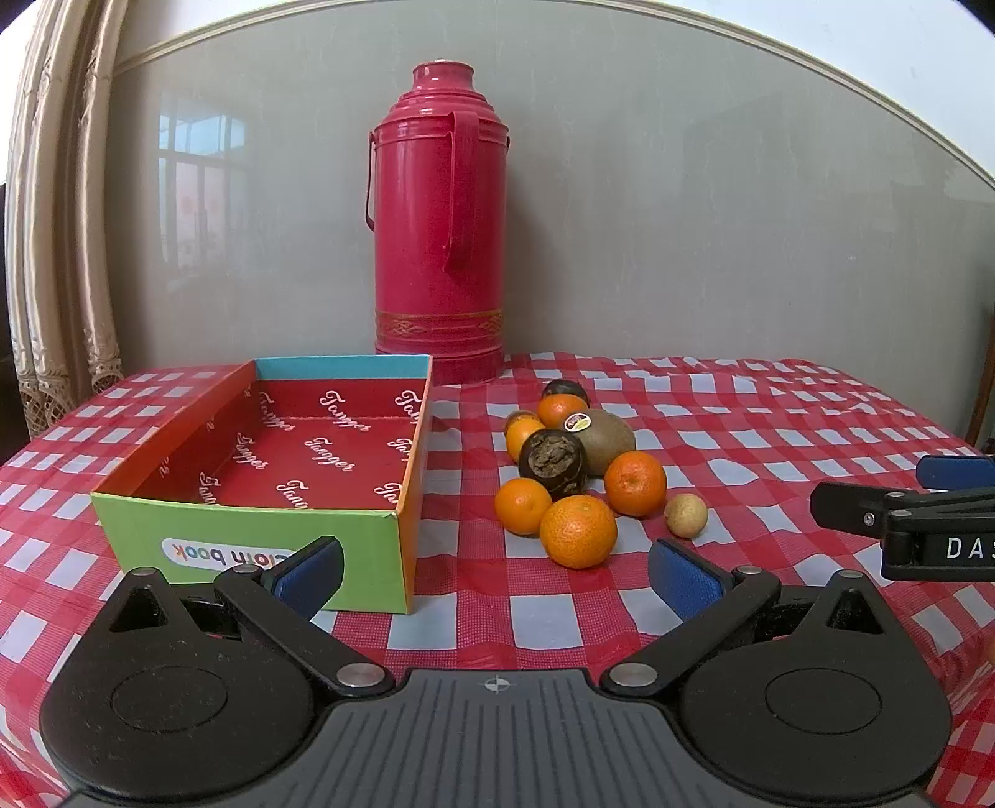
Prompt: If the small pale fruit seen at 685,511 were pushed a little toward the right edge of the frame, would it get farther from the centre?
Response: yes

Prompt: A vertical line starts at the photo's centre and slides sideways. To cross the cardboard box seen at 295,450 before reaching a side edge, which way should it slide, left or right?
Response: left

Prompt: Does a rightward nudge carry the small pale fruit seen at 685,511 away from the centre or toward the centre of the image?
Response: away from the centre

